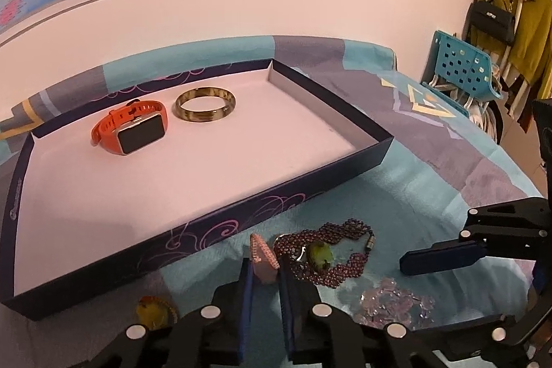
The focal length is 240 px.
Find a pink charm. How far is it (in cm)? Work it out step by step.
Position in the image: (265, 262)
Edge pixels: (258, 234), (270, 283)
Size in the image = √((270 − 258)² + (283 − 234)²) = 50 px
Real size ≈ 2.7 cm
Distance from the camera = focal length × real size / size in the image = 240 × 2.7 / 50 = 13.0 cm
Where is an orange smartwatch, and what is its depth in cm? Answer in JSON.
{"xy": [139, 124], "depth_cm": 16.9}
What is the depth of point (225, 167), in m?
0.18
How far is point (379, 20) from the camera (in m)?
0.40
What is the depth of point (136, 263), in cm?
10.7
